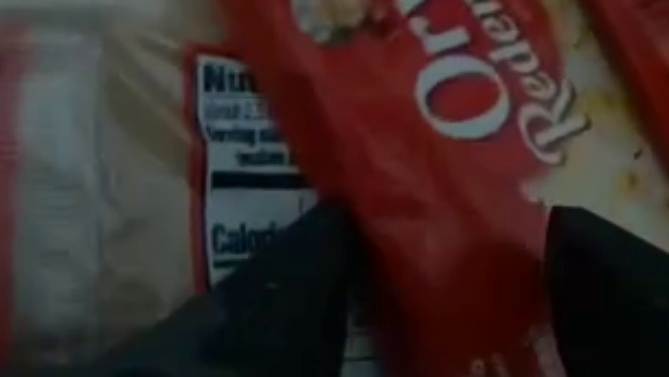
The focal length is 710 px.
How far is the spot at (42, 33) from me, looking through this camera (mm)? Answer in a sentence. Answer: Along the camera's viewing axis, the spot at (42, 33) is 99 millimetres out.
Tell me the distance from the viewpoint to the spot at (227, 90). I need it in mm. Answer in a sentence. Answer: From where the picture was taken, the spot at (227, 90) is about 104 millimetres away.
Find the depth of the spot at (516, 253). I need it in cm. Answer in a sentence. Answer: The depth of the spot at (516, 253) is 10.4 centimetres.
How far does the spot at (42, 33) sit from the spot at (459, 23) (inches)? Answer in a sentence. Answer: Measured point to point, the spot at (459, 23) and the spot at (42, 33) are 2.4 inches apart.
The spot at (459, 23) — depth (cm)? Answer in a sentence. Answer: Looking through the camera, the spot at (459, 23) is about 10.7 centimetres away.
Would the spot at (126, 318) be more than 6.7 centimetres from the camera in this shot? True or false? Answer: True
